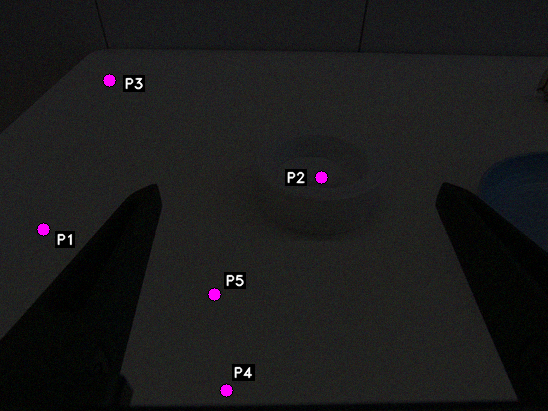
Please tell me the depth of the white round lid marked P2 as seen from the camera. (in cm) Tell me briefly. It's roughly 29.3 cm from the lens.
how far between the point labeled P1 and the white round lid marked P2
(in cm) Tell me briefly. I'd say 21.6 cm.
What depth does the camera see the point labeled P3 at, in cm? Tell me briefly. Somewhere near 48.8 cm.
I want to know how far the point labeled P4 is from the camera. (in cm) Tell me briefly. It's about 18.8 cm away.
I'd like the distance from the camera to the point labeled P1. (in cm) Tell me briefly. It's roughly 27.6 cm from the lens.
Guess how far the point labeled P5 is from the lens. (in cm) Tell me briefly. 23.4 cm or so.
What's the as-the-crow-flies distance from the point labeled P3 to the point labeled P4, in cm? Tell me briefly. Looks like 44.2 cm.
